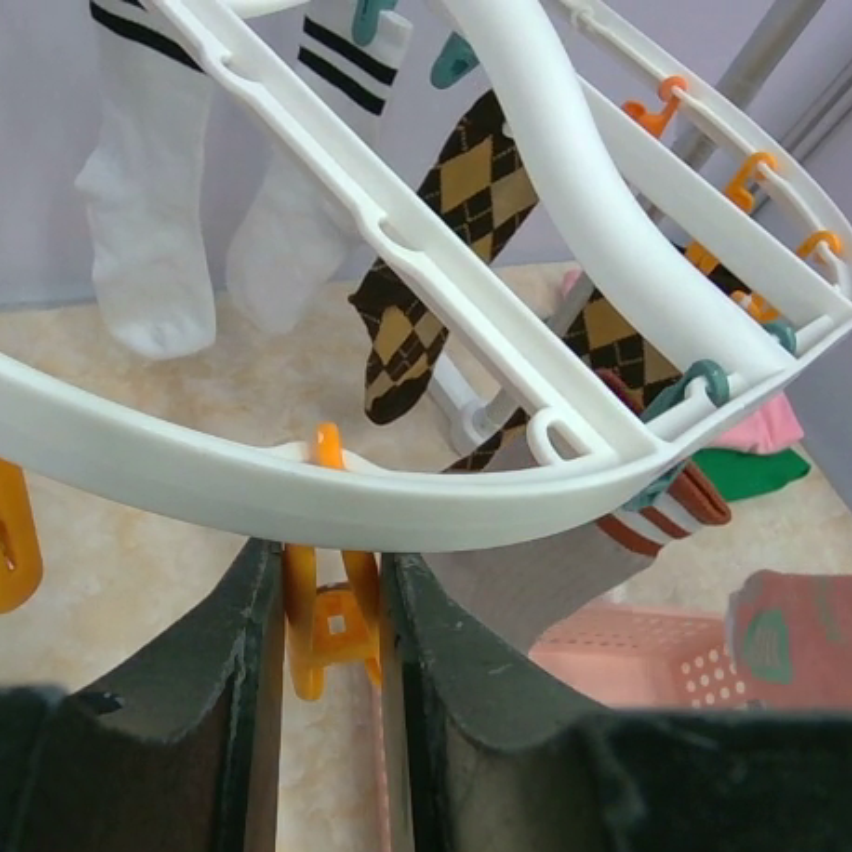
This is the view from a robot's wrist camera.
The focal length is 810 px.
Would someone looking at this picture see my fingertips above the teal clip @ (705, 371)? no
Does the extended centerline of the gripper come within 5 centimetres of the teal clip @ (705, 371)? no
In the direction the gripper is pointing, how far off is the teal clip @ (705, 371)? roughly 2.3 inches
